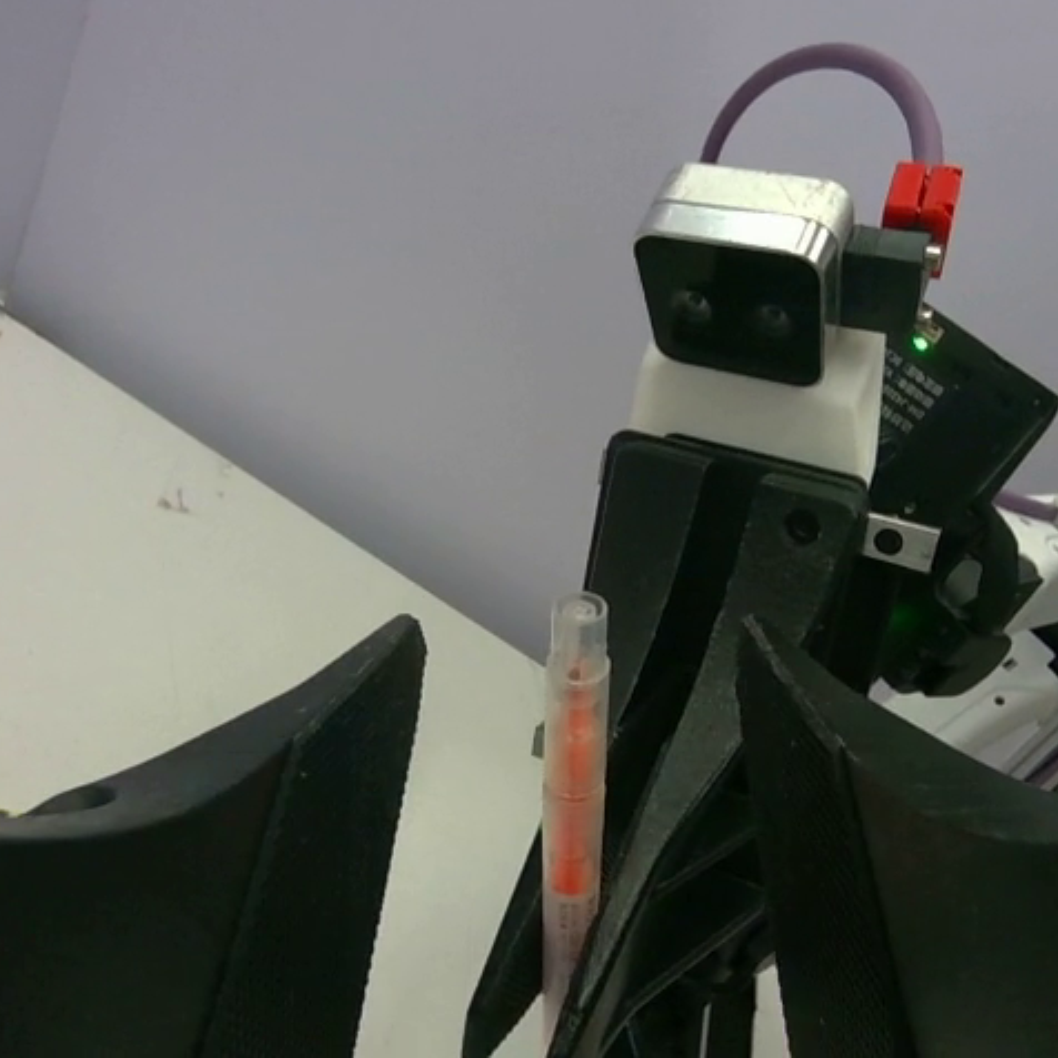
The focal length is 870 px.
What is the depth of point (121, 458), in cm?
70.0
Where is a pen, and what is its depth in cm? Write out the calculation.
Location: (576, 667)
Edge pixels: (566, 995), (580, 595)
Span in the image = √((580 − 566)² + (995 − 595)²) = 400 px
True span ≈ 7.5 cm
Depth = focal length × true span ÷ span in the image = 870 × 7.5 ÷ 400 = 16.3 cm
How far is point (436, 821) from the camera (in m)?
0.585
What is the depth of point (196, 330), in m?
0.794
